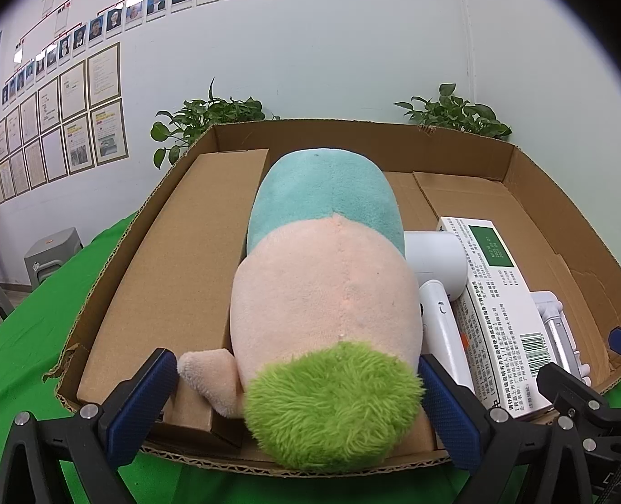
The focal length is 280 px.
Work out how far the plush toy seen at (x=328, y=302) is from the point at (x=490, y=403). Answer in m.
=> 0.14 m
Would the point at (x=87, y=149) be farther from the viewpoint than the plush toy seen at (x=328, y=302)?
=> yes
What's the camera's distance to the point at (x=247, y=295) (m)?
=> 0.11 m
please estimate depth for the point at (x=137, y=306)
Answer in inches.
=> 5 in
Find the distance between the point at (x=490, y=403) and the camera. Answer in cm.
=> 13 cm
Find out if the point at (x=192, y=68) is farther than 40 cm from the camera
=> yes
